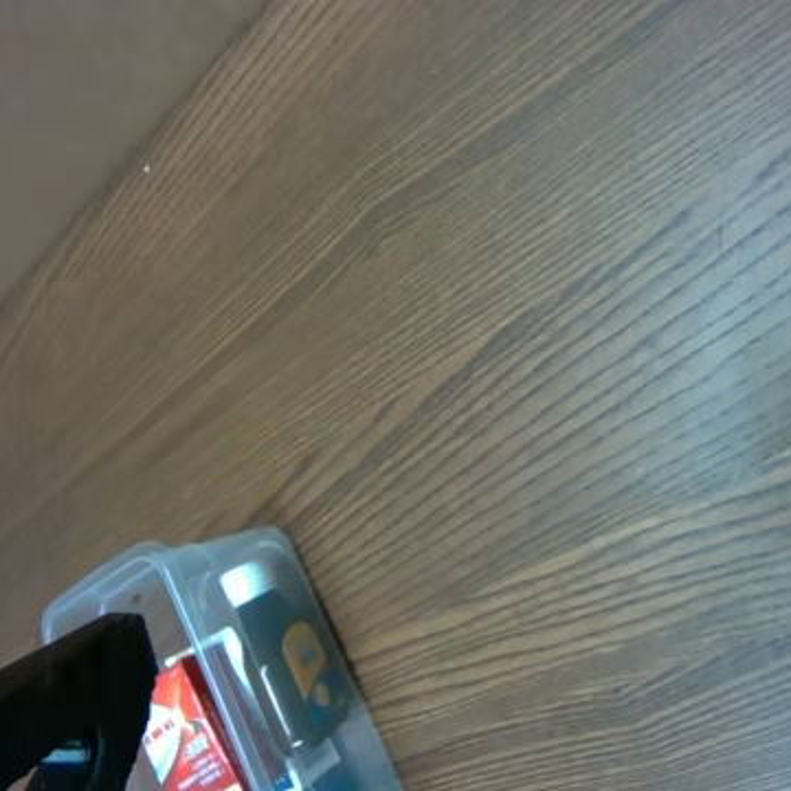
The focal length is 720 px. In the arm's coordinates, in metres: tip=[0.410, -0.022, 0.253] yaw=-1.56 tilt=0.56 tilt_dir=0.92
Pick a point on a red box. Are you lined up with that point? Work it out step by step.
Red box: at (187, 745)
Where the gripper would land: (739, 422)
Gap right in the picture ≈ -0.290 m
Gap up in the picture ≈ -0.201 m
Picture right, in the arm's axes = (cos(yaw), sin(yaw)) = (cos(-1.56), sin(-1.56)) = (0.011, -1.000)
Picture up, in the arm's axes = (-sin(yaw), cos(yaw)) = (1.000, 0.011)
Move = gap right * picture right + gap up * picture up = -0.290 * (0.011, -1.000) + (-0.201) * (1.000, 0.011) = (-0.204, 0.288) m
Goal = tip + move = (0.410, -0.022) + (-0.204, 0.288) = (0.206, 0.266) m
Length of the move = sqrt((-0.204)^2 + 0.288^2) = 0.353 m
Lined up (within 0.02 m)? 0.353 >= 0.02, so no
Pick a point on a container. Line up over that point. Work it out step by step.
Container: at (220, 594)
Where the gripper would land: (739, 422)
Gap right in the picture ≈ -0.261 m
Gap up in the picture ≈ -0.105 m
Picture right, in the arm's axes = (cos(yaw), sin(yaw)) = (cos(-1.56), sin(-1.56)) = (0.011, -1.000)
Picture up, in the arm's axes = (-sin(yaw), cos(yaw)) = (1.000, 0.011)
Move = gap right * picture right + gap up * picture up = -0.261 * (0.011, -1.000) + (-0.105) * (1.000, 0.011) = (-0.108, 0.260) m
Goal = tip + move = (0.410, -0.022) + (-0.108, 0.260) = (0.302, 0.238) m
Length of the move = sqrt((-0.108)^2 + 0.260^2) = 0.282 m
Lined up before moving (within 0.02 m)? 0.282 >= 0.02, so no
